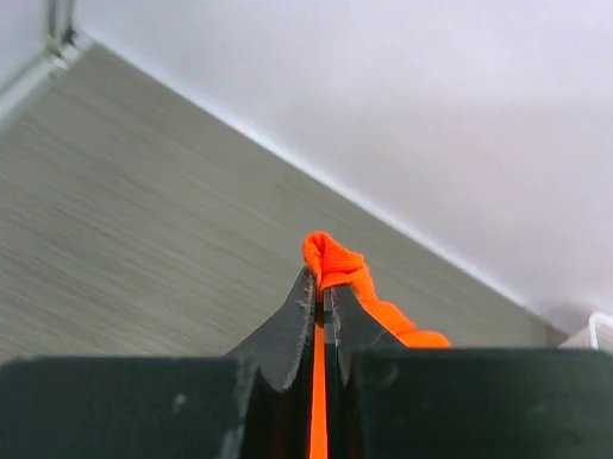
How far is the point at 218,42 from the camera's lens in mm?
608

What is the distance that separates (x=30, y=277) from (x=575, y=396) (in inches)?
22.34

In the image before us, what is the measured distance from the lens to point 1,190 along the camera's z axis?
1.732ft

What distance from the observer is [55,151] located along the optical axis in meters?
0.572

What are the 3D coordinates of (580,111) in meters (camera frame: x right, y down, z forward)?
(0.319, -0.138, 0.520)

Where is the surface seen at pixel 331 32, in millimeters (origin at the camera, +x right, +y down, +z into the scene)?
(30, -233, 546)

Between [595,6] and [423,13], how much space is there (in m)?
0.168

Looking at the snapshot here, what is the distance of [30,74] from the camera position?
0.604 meters

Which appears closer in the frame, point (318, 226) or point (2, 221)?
point (2, 221)

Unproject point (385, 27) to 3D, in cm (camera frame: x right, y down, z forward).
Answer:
(8.9, -22.9, 52.0)

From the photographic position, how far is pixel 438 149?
2.063 feet

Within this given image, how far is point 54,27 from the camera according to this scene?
0.642m

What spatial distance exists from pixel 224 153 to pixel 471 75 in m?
0.352

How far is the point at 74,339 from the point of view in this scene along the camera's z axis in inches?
19.71

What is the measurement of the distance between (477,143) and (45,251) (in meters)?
0.533

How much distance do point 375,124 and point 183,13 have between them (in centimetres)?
28.2

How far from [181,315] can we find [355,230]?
0.300 m

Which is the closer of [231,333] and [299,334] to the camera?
[299,334]

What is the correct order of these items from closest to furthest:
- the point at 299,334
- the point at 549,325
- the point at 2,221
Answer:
the point at 299,334 < the point at 2,221 < the point at 549,325

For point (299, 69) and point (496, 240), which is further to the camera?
point (496, 240)

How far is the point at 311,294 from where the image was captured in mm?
119

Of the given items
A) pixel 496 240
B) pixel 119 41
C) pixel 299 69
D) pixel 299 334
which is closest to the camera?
pixel 299 334

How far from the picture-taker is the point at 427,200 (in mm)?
712
